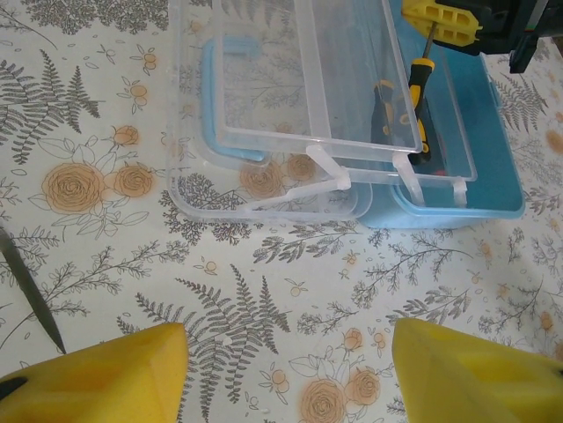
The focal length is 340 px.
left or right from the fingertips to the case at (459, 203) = Right
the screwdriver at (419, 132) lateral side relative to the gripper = Right
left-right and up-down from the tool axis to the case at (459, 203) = 0.145 m right, 0.047 m down
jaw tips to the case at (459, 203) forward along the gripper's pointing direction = 0.193 m
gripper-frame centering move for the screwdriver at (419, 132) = 0.080 m right, 0.024 m up
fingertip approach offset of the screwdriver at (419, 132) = 0.141 m
